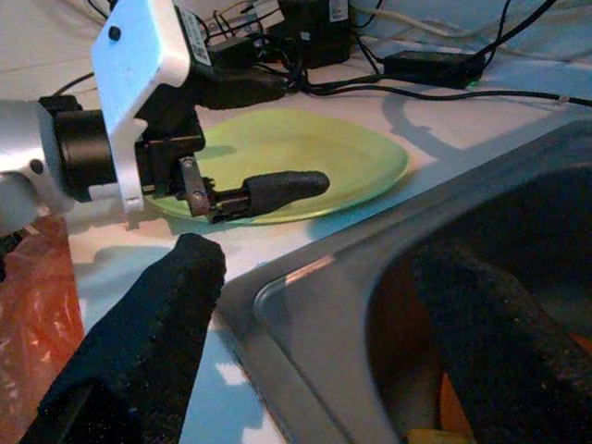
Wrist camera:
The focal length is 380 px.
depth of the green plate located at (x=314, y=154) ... 363 millimetres.
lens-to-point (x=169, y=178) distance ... 199 millimetres.
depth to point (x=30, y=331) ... 390 millimetres.
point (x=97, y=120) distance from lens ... 185 millimetres.
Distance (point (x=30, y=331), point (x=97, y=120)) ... 320 millimetres.
